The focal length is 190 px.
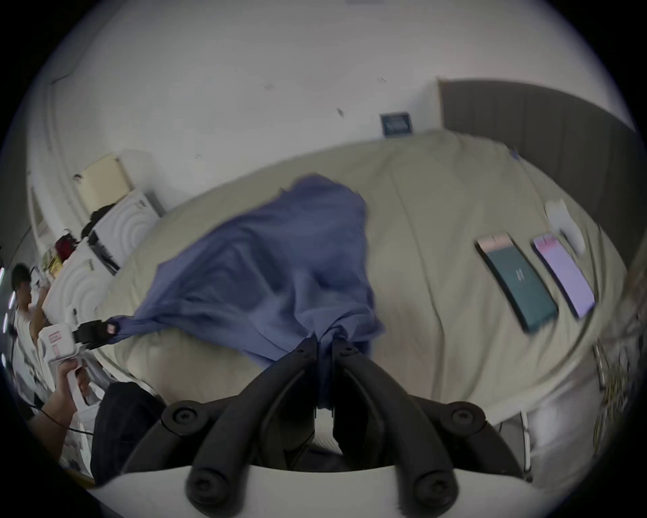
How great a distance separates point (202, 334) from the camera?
24.1 cm

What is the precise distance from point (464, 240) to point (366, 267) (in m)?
0.166

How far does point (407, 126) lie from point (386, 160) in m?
0.664

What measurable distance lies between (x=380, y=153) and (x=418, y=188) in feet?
1.019

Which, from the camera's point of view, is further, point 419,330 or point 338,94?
point 338,94

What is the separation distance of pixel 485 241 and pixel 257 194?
2.152 feet

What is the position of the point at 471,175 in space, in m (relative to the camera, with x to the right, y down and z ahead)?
(0.363, -0.204, 0.349)

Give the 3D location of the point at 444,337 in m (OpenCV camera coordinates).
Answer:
(0.130, 0.084, 0.168)

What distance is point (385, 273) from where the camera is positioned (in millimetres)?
251

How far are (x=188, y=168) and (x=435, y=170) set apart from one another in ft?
4.928

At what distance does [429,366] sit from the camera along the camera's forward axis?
153mm

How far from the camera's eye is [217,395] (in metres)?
0.184

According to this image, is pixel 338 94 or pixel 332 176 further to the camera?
pixel 338 94

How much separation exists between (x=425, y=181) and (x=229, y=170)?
120.1 cm

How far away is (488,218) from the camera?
0.825 ft

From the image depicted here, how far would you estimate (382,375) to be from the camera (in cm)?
6.8

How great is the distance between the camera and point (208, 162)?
1.051 metres

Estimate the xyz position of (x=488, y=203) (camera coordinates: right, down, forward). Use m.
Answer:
(0.319, -0.108, 0.271)

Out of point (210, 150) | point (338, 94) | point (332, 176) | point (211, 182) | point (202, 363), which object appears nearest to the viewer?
point (202, 363)

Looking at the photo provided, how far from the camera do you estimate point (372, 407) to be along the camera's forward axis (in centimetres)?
5.1

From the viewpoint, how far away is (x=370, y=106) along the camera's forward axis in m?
0.833

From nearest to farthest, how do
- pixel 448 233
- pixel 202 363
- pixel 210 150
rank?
pixel 202 363 < pixel 448 233 < pixel 210 150
